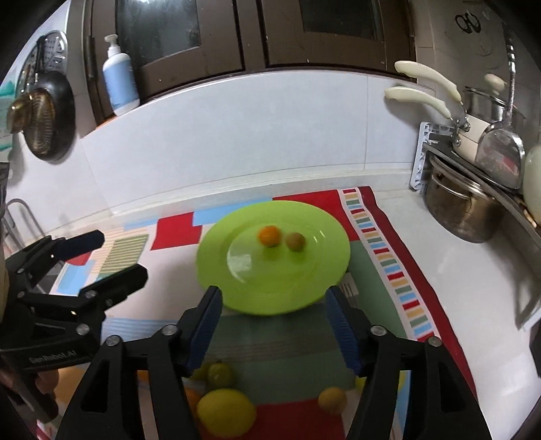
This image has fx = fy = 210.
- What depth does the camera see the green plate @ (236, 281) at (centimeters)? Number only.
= 26.6
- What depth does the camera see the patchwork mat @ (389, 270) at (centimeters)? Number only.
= 25.5
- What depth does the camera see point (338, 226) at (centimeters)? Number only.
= 30.5
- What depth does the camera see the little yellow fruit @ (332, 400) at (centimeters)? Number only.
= 13.1
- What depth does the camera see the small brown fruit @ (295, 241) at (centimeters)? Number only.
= 29.0
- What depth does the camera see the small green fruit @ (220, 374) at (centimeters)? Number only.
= 15.9
